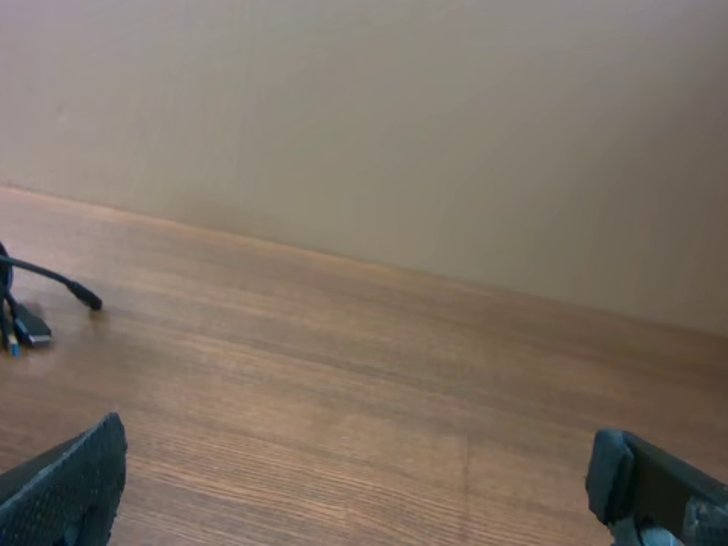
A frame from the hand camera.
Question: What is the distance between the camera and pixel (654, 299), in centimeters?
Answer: 61.5 centimeters

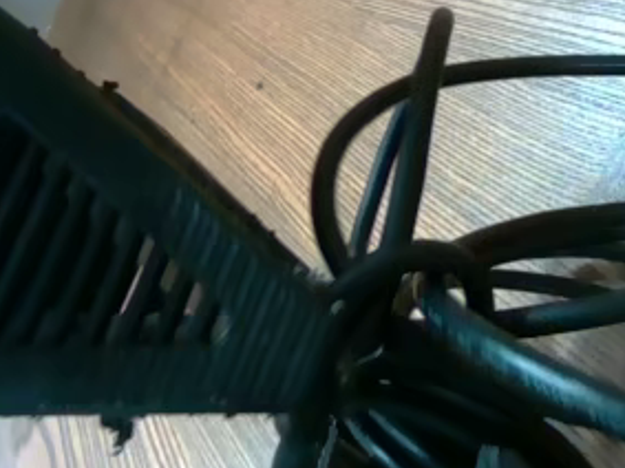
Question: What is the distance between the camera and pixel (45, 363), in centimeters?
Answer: 10.1 centimeters

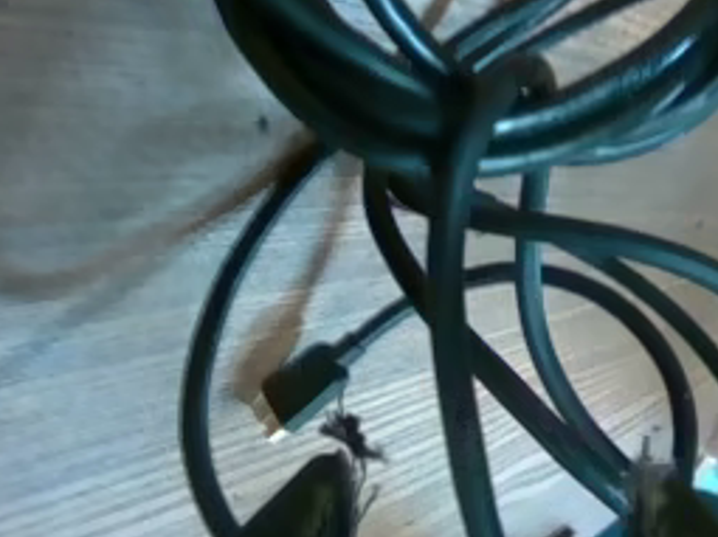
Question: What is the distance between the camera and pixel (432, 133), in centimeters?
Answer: 13.7 centimeters

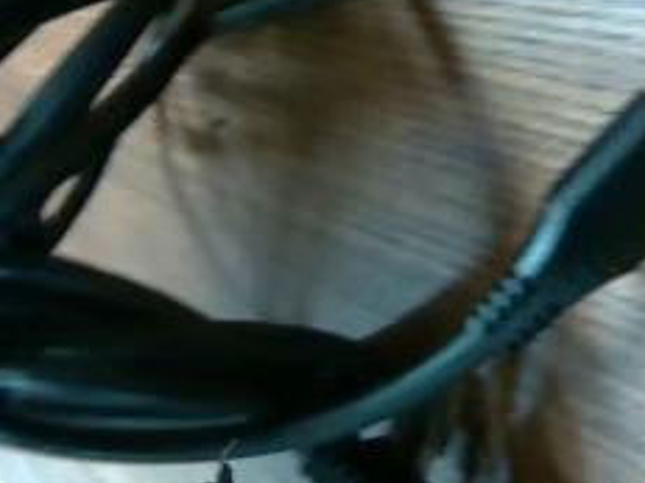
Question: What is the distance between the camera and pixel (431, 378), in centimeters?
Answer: 13.2 centimeters

